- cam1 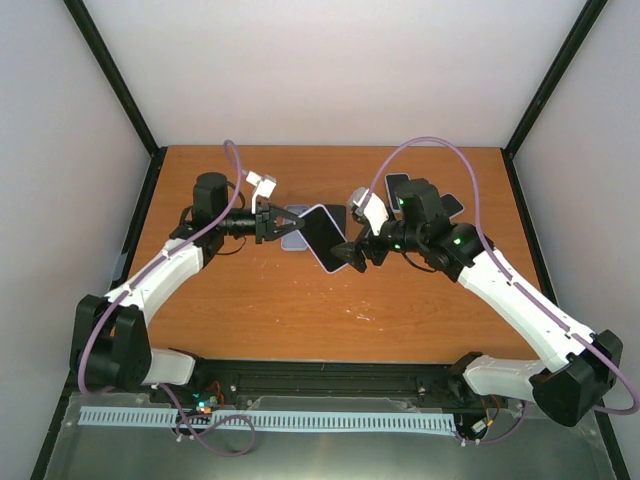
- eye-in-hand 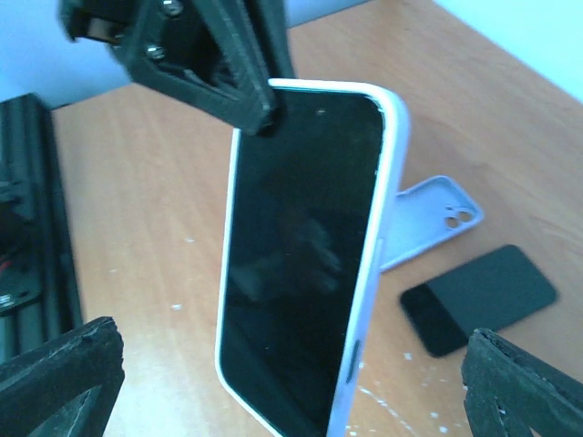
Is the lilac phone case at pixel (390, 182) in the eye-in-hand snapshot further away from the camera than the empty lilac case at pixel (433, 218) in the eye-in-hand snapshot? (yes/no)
No.

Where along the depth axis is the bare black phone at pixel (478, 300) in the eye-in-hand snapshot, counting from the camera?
35.5 cm.

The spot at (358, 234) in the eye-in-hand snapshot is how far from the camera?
12.0 cm.

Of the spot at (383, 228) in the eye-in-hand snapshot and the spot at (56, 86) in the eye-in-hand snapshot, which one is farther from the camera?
The spot at (56, 86) in the eye-in-hand snapshot.

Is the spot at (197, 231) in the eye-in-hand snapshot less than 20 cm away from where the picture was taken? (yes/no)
No.

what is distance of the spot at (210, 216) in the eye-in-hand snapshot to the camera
44.7 cm.

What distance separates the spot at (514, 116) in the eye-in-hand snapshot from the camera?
49.4 cm.

